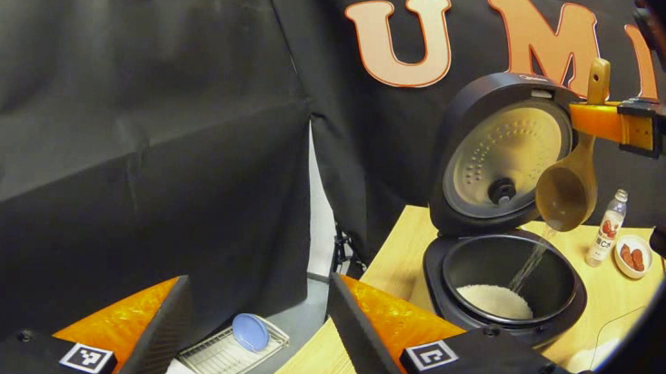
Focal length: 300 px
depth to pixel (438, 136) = 33.7 centimeters.
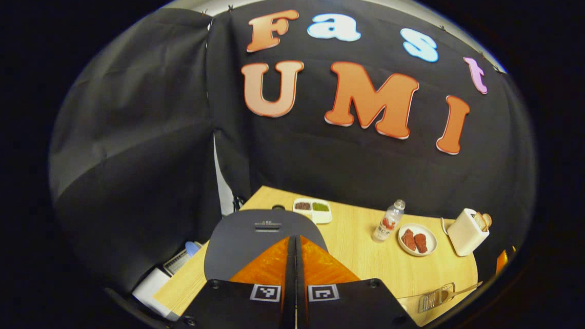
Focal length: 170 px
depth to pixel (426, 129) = 49.9 centimeters.
